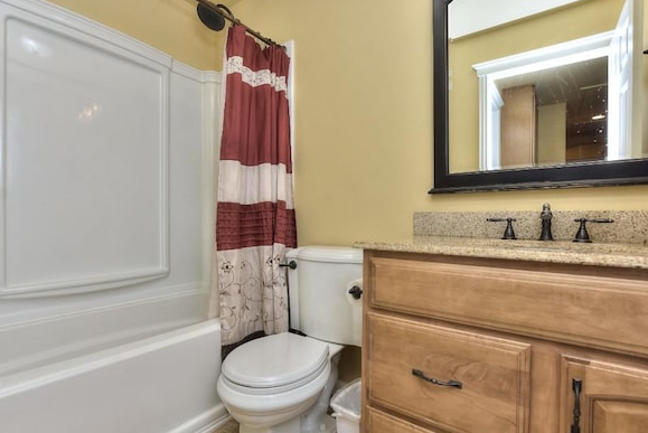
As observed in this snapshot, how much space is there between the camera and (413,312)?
853 mm

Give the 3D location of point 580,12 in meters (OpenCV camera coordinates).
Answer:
(0.86, -0.69, 1.12)

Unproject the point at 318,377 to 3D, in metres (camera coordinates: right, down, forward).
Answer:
(-0.02, 0.60, 1.19)

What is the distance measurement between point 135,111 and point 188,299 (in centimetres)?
113

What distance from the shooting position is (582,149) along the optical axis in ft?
3.61

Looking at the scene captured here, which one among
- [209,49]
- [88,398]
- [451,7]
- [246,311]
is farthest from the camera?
[209,49]

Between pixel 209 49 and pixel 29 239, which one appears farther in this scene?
pixel 209 49

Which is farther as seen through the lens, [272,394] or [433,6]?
[433,6]

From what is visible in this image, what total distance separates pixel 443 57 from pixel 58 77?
1726mm

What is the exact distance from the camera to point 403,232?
4.79 feet

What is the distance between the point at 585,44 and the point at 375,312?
1.14 meters

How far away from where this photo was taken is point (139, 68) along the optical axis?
176cm

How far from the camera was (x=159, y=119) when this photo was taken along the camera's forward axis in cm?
185

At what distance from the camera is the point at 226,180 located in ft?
4.97

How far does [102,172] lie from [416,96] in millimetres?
1580

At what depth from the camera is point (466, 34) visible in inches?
52.3

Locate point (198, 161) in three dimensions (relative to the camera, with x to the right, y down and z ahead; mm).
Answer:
(-807, -350, 2047)

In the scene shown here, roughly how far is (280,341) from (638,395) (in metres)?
1.11

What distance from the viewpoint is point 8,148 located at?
4.39ft

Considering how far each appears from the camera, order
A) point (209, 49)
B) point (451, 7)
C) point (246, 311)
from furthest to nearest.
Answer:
1. point (209, 49)
2. point (246, 311)
3. point (451, 7)

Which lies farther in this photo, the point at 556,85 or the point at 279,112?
the point at 279,112

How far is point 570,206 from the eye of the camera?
3.65 feet

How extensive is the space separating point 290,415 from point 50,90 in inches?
68.7
